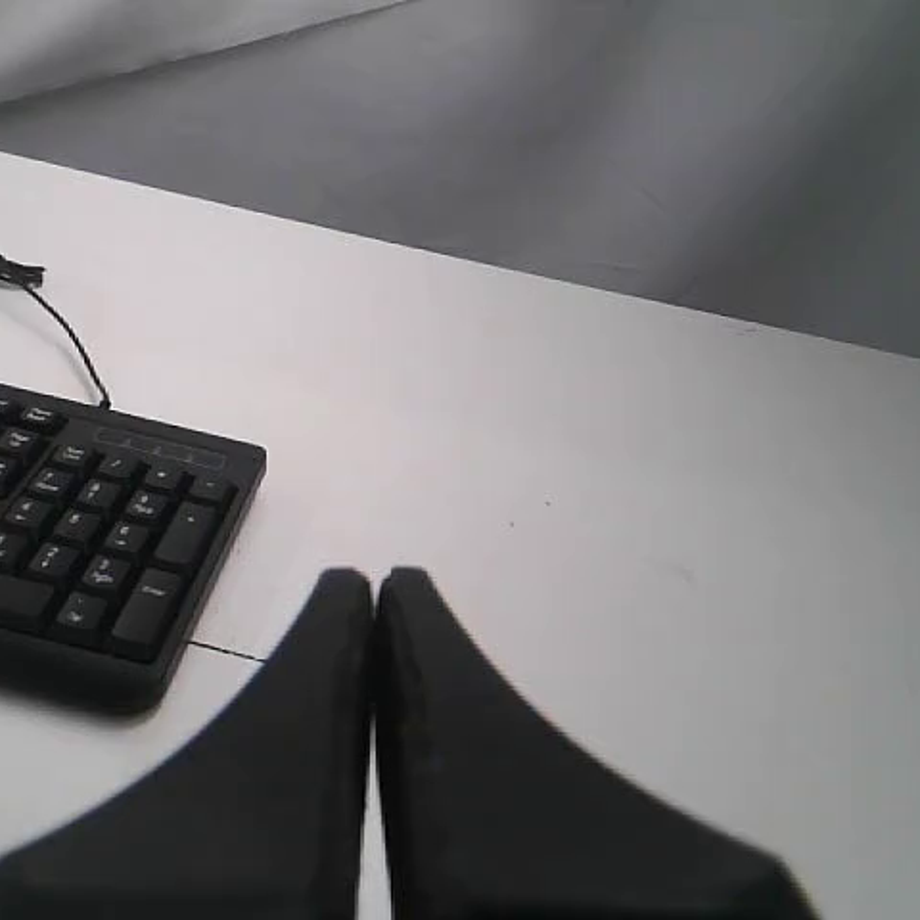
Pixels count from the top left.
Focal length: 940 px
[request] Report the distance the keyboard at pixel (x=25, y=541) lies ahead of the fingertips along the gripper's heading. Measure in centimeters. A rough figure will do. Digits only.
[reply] 20
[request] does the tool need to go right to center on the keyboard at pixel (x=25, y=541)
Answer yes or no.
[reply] No.
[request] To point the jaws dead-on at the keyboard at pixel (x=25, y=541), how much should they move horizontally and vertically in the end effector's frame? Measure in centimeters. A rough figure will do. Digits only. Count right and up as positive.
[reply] -12, -8
